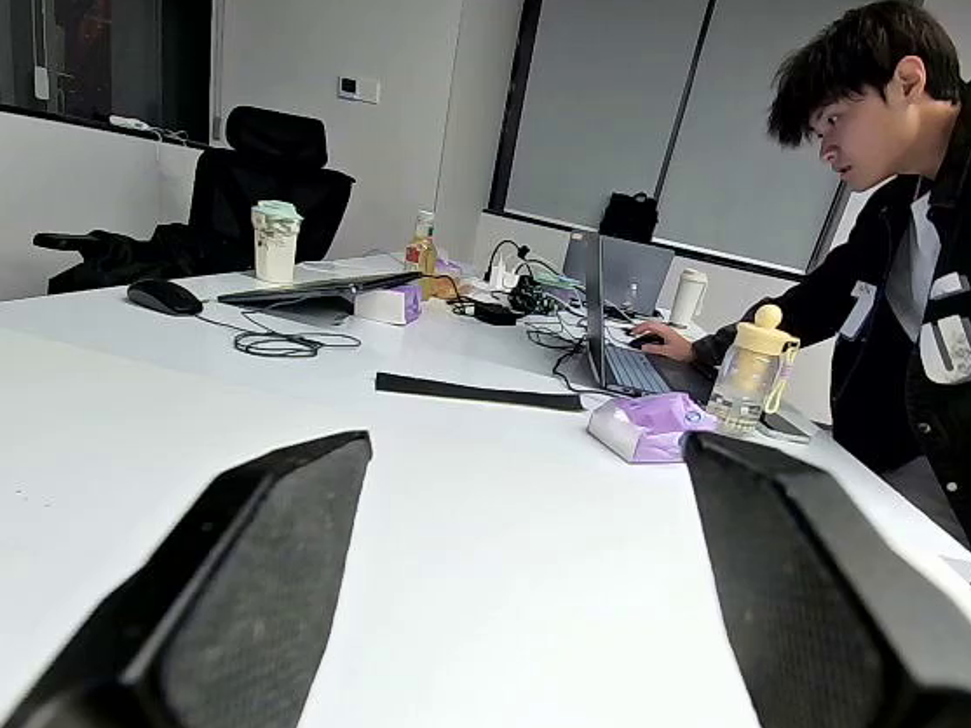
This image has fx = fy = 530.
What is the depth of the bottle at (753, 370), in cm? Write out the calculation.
True size: about 9.1 cm
Edge pixels: (723, 360), (785, 382)
Apparent size = sqrt((785 - 723)^2 + (382 - 360)^2) = 66 px
Depth = focal length * true size / apparent size = 530 * 9.1 / 66 = 73.1 cm
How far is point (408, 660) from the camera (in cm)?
28.1
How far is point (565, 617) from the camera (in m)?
0.336
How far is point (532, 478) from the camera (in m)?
0.503
